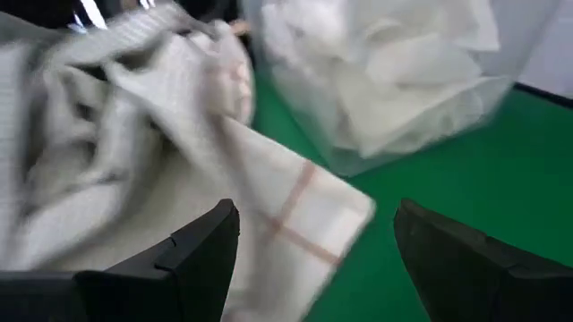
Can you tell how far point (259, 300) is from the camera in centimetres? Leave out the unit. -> 14.8
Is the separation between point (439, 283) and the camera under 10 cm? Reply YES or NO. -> YES
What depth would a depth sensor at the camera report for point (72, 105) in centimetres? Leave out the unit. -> 18.9
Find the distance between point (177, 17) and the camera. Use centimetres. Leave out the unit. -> 21.5
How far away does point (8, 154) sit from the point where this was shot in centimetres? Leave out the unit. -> 16.0
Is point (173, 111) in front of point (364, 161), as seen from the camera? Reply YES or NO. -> YES
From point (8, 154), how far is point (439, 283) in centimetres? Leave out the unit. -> 21.7
